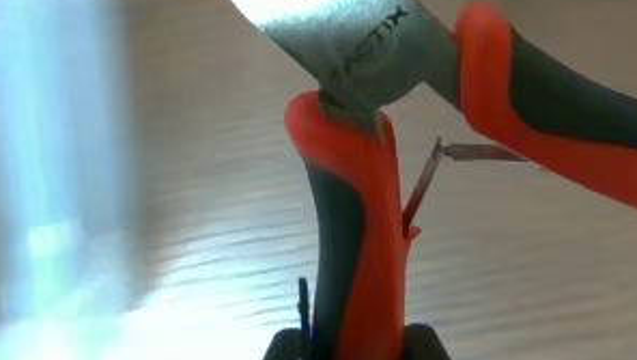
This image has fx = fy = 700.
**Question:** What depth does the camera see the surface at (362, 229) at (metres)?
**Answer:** 0.082

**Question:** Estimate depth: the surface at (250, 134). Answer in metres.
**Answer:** 0.257

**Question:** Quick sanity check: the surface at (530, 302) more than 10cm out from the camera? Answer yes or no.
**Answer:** yes

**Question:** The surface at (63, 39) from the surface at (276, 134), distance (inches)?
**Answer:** 3.3

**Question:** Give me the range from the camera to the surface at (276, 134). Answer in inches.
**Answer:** 10.1

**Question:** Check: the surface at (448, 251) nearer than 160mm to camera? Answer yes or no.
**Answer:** no

